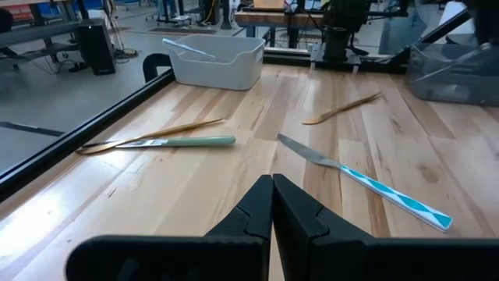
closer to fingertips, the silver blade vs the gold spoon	the silver blade
